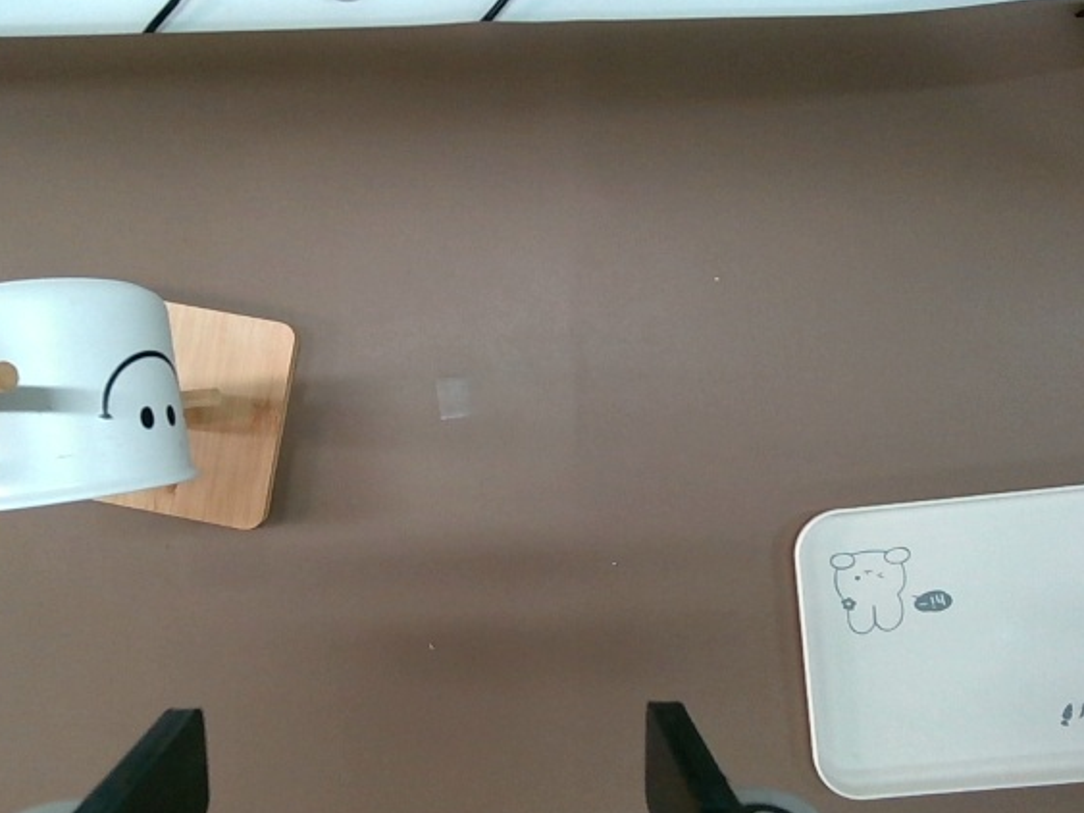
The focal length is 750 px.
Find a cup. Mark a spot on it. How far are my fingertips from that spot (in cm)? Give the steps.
Where the fingertips would meet: pixel (430, 722), depth ~ 16.4 cm
Cup: pixel (89, 426), depth ~ 29.3 cm
Forward = object depth - fingertip depth = 29.3 - 16.4 = 12.9 cm
Right of the fingertips ~ -14.3 cm
Down from the fingertips ~ -6.7 cm
Straight-line distance = sqrt(forward**2 + right**2 + down**2) = sqrt(12.9**2 + (-14.3)**2 + (-6.7)**2) = 20.4 cm
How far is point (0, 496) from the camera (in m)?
0.284
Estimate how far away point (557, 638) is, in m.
0.568
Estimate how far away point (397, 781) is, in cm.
57.6
